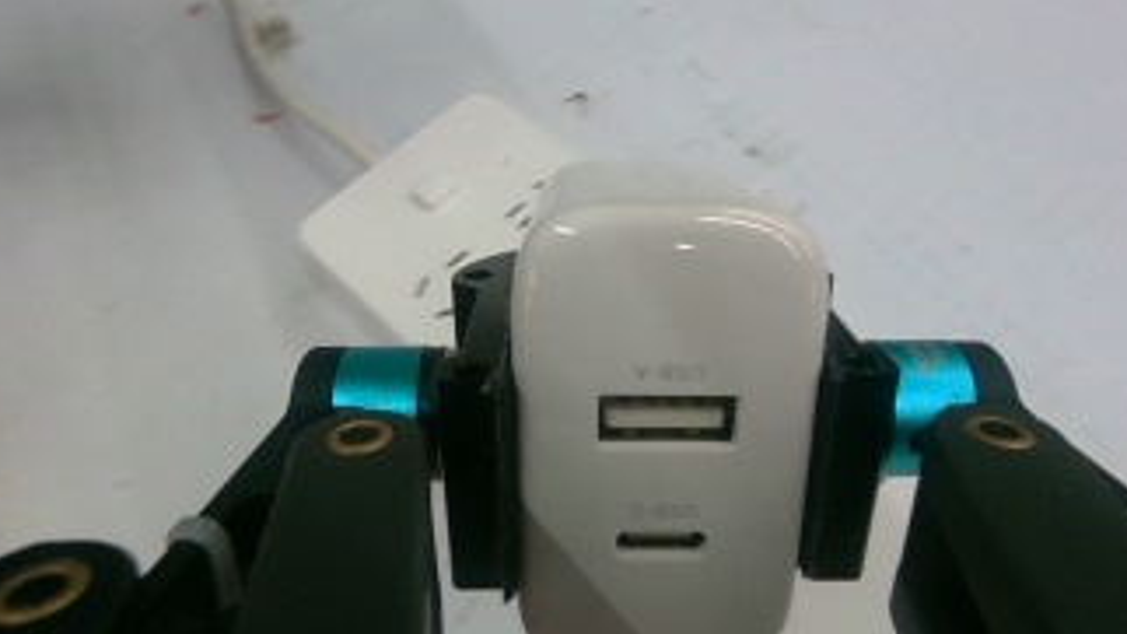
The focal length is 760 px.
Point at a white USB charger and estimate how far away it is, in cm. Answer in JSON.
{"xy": [666, 432], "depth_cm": 9.0}
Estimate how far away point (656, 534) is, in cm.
9.4
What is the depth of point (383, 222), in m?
0.253
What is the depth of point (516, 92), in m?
0.318
